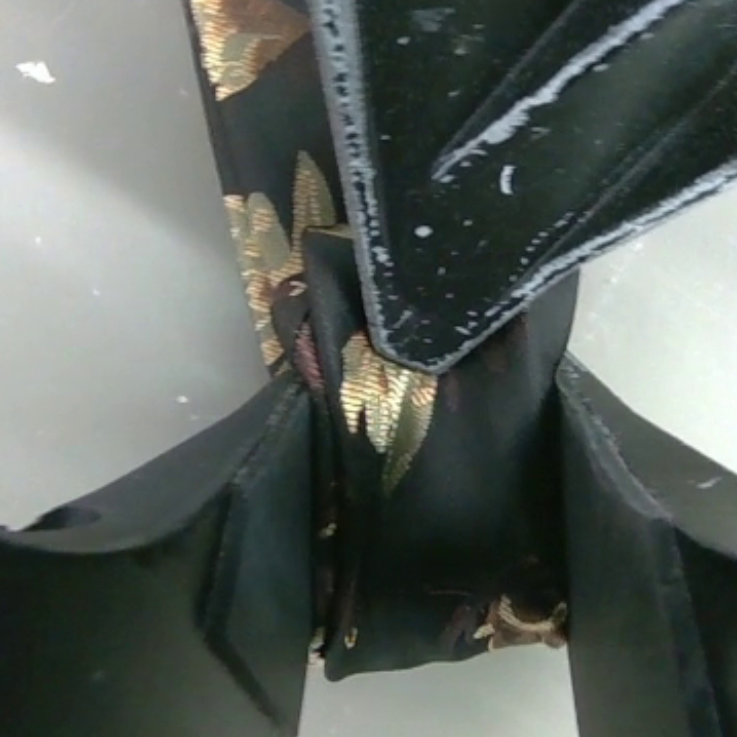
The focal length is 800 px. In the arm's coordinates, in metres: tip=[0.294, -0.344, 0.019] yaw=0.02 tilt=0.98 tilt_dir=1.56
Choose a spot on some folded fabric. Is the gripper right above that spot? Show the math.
Folded fabric: at (434, 563)
Where the gripper would land: (436, 369)
Error right in the image ≈ -0.001 m
Error up in the image ≈ -0.029 m
Image right, in the arm's axes = (cos(yaw), sin(yaw)) = (cos(0.02), sin(0.02)) = (1.000, 0.020)
Image up, in the arm's axes = (-sin(yaw), cos(yaw)) = (-0.020, 1.000)
Move = error right * image right + error up * image up = -0.001 * (1.000, 0.020) + (-0.029) * (-0.020, 1.000) = (0.000, -0.029) m
Goal = tip + move = (0.294, -0.344) + (0.000, -0.029) = (0.294, -0.373) m
Length of the move = sqrt(0.000^2 + (-0.029)^2) = 0.029 m
Lined up (within 0.02 m)? 0.029 >= 0.02, so no
